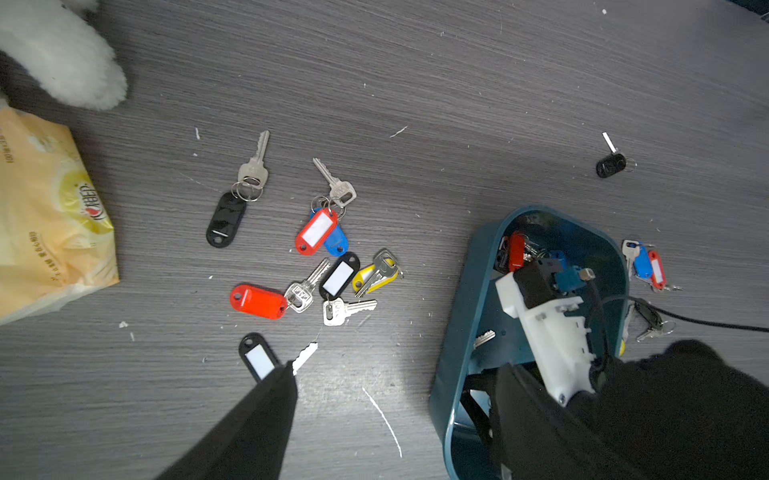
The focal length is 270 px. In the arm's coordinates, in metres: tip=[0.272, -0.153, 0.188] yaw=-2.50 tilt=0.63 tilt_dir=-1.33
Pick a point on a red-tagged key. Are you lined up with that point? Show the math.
Red-tagged key: pixel (265, 304)
Where the gripper would land, going straight down: (341, 306)
Offset right in the image ≈ -0.068 m
Offset up in the image ≈ 0.006 m
Image right, in the arm's axes = (cos(yaw), sin(yaw)) = (cos(-2.50), sin(-2.50)) = (-0.801, -0.598)
Image up, in the arm's axes = (-sin(yaw), cos(yaw)) = (0.598, -0.801)
Move = offset right · image right + offset up · image up = -0.068 · (-0.801, -0.598) + 0.006 · (0.598, -0.801) = (0.058, 0.036) m
New position = tip + move = (0.272, -0.153) + (0.058, 0.036) = (0.330, -0.117) m
Distance to move = √(0.058² + 0.036²) = 0.068 m
Lined up (within 0.02 m)? 0.068 ≥ 0.02, so no
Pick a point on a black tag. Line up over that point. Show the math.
Black tag: pixel (230, 209)
Where the gripper would land, going straight down: (341, 306)
Offset right in the image ≈ -0.100 m
Offset up in the image ≈ 0.085 m
Image right, in the arm's axes = (cos(yaw), sin(yaw)) = (cos(-2.50), sin(-2.50)) = (-0.801, -0.598)
Image up, in the arm's axes = (-sin(yaw), cos(yaw)) = (0.598, -0.801)
Move = offset right · image right + offset up · image up = -0.100 · (-0.801, -0.598) + 0.085 · (0.598, -0.801) = (0.131, -0.008) m
New position = tip + move = (0.272, -0.153) + (0.131, -0.008) = (0.403, -0.161) m
Distance to move = √(0.131² + (-0.008)²) = 0.131 m
Already lined up (within 0.02 m)? 0.131 ≥ 0.02, so no
